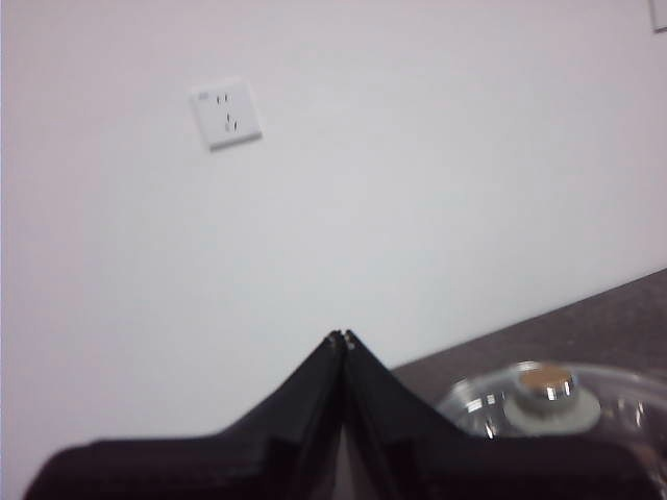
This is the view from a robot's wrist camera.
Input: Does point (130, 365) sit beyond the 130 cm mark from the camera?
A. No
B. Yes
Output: A. No
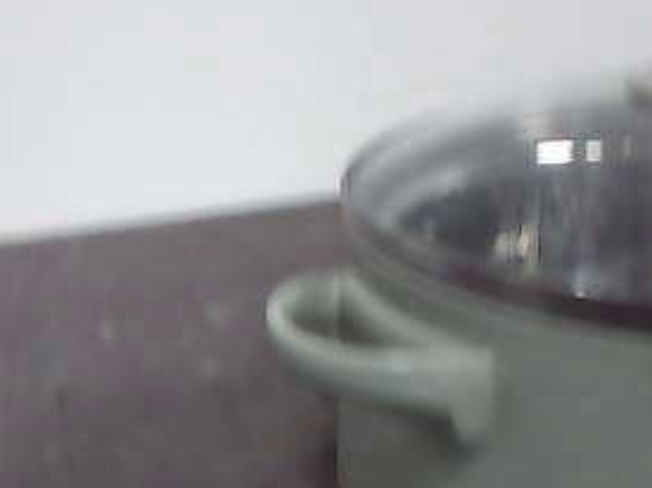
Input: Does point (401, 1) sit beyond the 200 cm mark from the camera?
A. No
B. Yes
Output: A. No
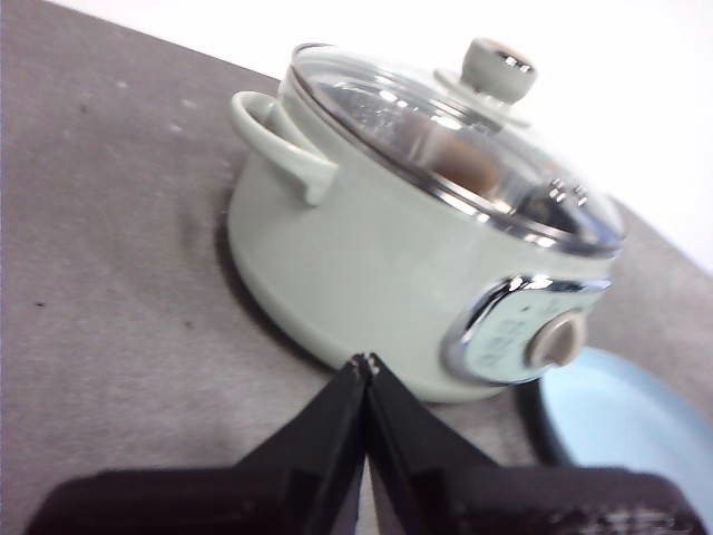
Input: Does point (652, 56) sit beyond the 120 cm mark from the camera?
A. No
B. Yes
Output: A. No
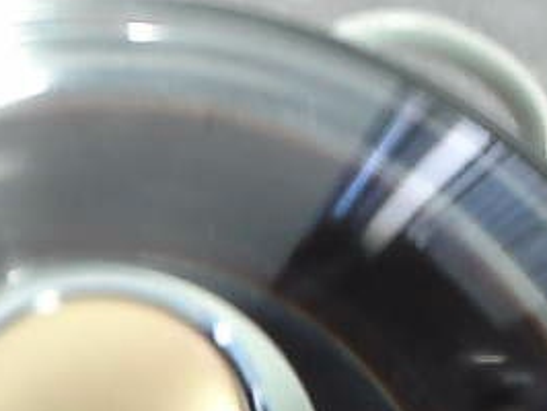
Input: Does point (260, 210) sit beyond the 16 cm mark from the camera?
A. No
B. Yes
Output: B. Yes
